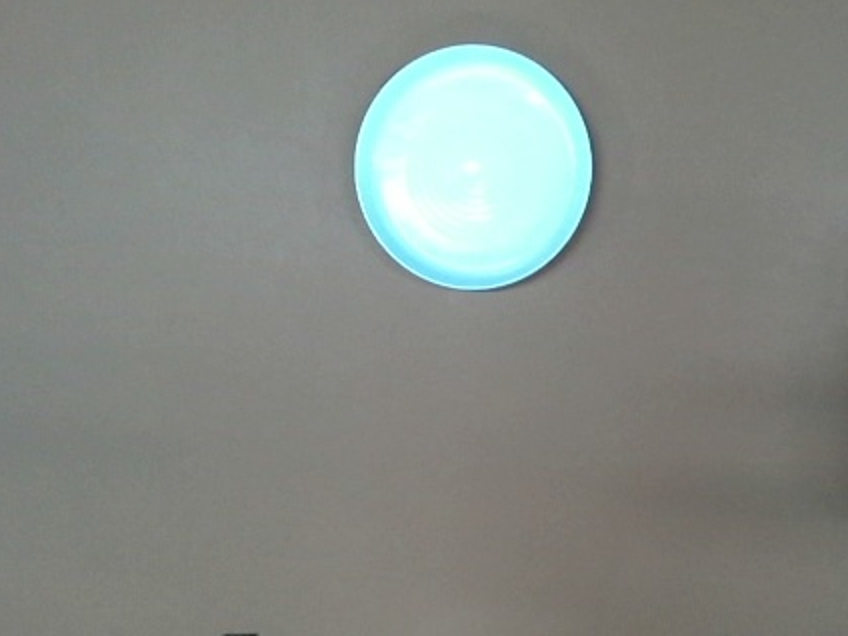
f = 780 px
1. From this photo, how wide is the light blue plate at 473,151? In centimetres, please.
18.5 centimetres.
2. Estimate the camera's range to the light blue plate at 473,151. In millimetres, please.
610 millimetres.
